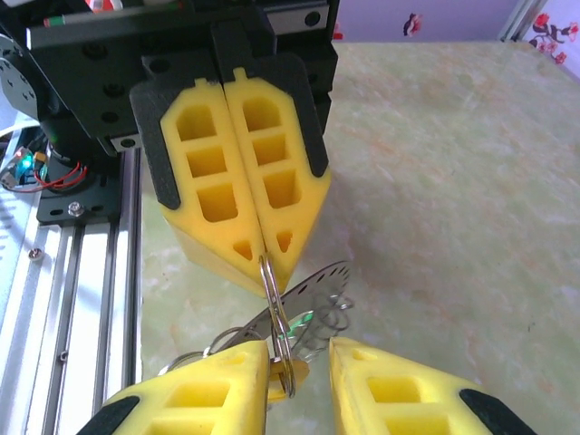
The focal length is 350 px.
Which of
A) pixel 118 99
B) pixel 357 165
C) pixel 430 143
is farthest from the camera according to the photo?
pixel 430 143

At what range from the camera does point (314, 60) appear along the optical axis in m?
0.142

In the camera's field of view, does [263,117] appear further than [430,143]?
No

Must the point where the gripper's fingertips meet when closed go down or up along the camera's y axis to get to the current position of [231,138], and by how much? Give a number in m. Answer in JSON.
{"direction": "up", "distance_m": 0.060}

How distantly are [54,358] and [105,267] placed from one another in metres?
0.078

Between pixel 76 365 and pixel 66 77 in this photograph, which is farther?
pixel 76 365

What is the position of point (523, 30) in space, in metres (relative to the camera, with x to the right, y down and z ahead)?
(0.477, -0.388, 0.721)

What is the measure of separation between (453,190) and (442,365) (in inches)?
8.10

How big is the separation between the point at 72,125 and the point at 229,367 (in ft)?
1.067

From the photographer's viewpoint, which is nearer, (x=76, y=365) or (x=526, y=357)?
(x=76, y=365)

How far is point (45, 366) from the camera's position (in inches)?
10.05

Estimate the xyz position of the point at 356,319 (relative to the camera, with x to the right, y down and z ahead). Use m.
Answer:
(0.055, 0.087, 0.302)

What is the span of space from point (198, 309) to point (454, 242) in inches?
10.26

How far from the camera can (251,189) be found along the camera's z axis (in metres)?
0.102

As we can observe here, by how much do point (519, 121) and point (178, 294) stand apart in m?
0.521

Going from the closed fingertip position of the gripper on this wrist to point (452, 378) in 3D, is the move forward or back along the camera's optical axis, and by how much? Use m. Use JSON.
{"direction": "back", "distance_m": 0.024}

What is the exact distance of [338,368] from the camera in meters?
0.078

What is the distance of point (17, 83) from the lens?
0.271 meters

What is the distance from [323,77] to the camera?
0.150 meters

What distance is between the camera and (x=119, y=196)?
0.342 metres

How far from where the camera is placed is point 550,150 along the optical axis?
18.79 inches

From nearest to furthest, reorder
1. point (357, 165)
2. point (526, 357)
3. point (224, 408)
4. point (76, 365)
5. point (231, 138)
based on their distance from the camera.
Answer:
point (224, 408)
point (231, 138)
point (76, 365)
point (526, 357)
point (357, 165)

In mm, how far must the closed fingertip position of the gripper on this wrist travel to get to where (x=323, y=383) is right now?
199

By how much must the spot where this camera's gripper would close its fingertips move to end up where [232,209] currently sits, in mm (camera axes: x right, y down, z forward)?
(-20, -39, 15)

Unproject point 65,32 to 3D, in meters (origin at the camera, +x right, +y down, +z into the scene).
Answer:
(-0.066, -0.054, 0.102)

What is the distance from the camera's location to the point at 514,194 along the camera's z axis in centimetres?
41.7

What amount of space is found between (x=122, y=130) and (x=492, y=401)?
0.143 m
